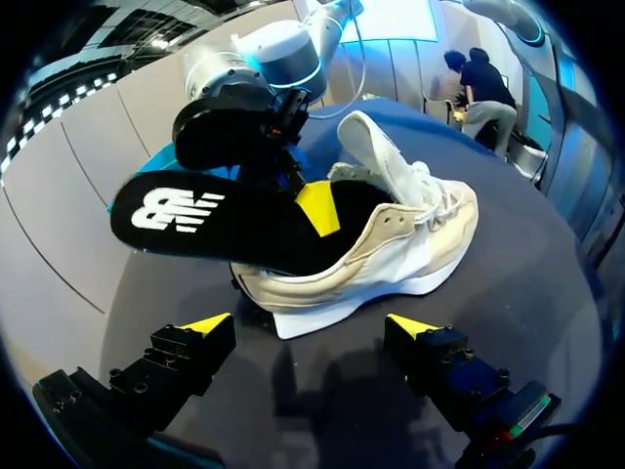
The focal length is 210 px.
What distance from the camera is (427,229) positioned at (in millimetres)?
158

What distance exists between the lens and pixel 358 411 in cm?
12.9

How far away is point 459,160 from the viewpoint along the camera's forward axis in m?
0.33

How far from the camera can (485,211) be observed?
0.23m

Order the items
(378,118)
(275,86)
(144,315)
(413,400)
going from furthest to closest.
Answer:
(378,118) > (144,315) > (275,86) > (413,400)

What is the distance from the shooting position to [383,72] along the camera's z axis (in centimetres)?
144.8

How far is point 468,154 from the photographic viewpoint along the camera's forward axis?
0.34m

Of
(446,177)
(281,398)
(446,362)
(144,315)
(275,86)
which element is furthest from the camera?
(446,177)

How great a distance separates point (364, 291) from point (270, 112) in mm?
173

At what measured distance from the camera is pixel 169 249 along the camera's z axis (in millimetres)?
93

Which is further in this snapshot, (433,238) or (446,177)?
(446,177)

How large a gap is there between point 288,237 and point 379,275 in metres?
0.08

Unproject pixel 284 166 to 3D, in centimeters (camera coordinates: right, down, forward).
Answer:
(-2.1, -5.9, 16.1)

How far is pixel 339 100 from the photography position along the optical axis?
1814 millimetres

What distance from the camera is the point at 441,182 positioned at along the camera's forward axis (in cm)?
17.6

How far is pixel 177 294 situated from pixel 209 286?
0.07 meters

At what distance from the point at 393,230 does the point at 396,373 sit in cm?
12.9

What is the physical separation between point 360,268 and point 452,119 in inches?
80.28

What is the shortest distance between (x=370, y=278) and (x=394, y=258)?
0.03m

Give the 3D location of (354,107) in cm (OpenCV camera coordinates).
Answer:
(17.8, -53.7, 71.0)

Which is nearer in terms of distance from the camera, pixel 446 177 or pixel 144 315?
pixel 144 315

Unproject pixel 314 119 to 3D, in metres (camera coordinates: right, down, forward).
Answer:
(0.016, -0.448, 0.683)

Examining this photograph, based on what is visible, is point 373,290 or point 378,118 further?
point 378,118
